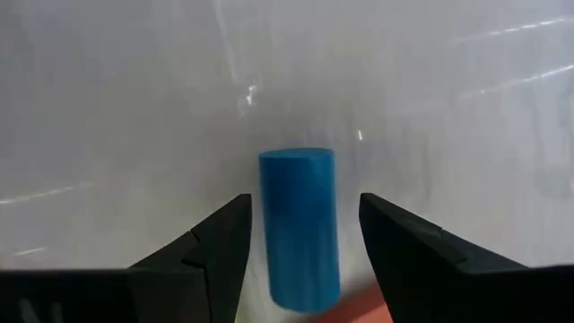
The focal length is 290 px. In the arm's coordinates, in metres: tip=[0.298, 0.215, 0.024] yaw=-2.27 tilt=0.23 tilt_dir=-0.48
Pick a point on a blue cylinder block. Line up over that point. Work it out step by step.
Blue cylinder block: at (299, 224)
Where the gripper would land: (313, 210)
Offset right in the image ≈ -0.005 m
Offset up in the image ≈ -0.005 m
Image right, in the arm's axes = (cos(yaw), sin(yaw)) = (cos(-2.27), sin(-2.27)) = (-0.644, -0.765)
Image up, in the arm's axes = (-sin(yaw), cos(yaw)) = (0.765, -0.644)
Move = offset right × image right + offset up × image up = -0.005 × (-0.644, -0.765) + (-0.005) × (0.765, -0.644) = (-0.001, 0.007) m
Goal = tip + move = (0.298, 0.215) + (-0.001, 0.007) = (0.297, 0.222) m
Length of the move = √((-0.001)² + 0.007²) = 0.007 m
Lined up before the move (within 0.02 m)? 0.007 < 0.02, so yes
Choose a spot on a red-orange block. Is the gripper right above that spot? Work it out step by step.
Red-orange block: at (363, 309)
Where the gripper would land: (313, 210)
Offset right in the image ≈ 0.025 m
Offset up in the image ≈ -0.055 m
Image right, in the arm's axes = (cos(yaw), sin(yaw)) = (cos(-2.27), sin(-2.27)) = (-0.644, -0.765)
Image up, in the arm's axes = (-sin(yaw), cos(yaw)) = (0.765, -0.644)
Move = offset right × image right + offset up × image up = 0.025 × (-0.644, -0.765) + (-0.055) × (0.765, -0.644) = (-0.058, 0.016) m
Goal = tip + move = (0.298, 0.215) + (-0.058, 0.016) = (0.240, 0.231) m
Length of the move = √((-0.058)² + 0.016²) = 0.060 m
Lined up (within 0.02 m)? 0.060 ≥ 0.02, so no
